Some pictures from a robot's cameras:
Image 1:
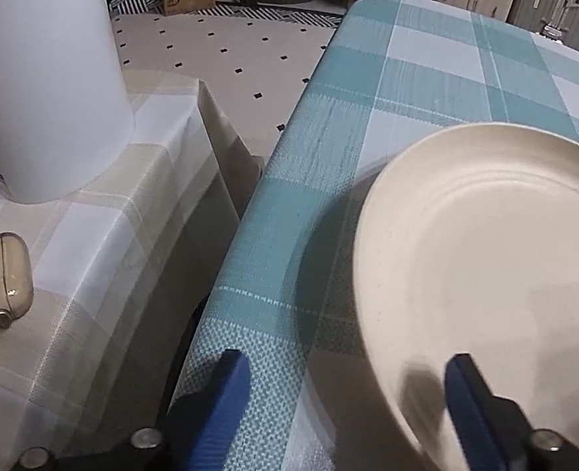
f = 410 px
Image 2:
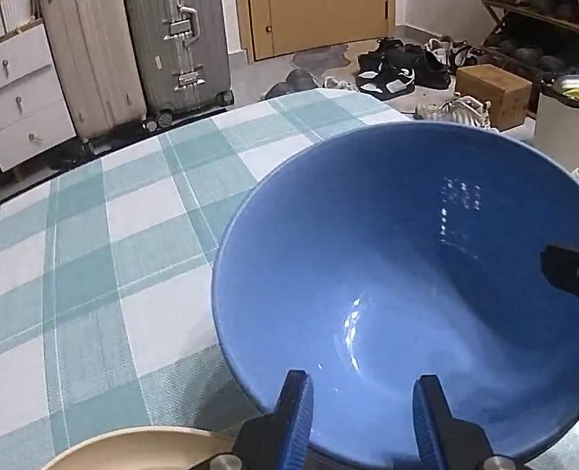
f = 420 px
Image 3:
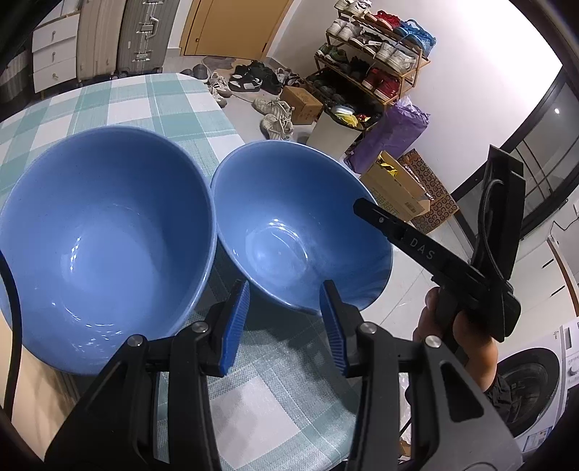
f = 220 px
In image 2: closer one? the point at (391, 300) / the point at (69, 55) Should be the point at (391, 300).
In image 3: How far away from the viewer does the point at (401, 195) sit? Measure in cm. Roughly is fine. Around 105cm.
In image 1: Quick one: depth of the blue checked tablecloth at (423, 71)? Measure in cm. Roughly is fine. The camera is 30cm from the blue checked tablecloth at (423, 71).
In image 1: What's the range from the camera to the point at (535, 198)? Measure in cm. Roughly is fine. Depth: 20cm.
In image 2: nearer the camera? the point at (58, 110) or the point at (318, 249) The point at (318, 249) is closer to the camera.
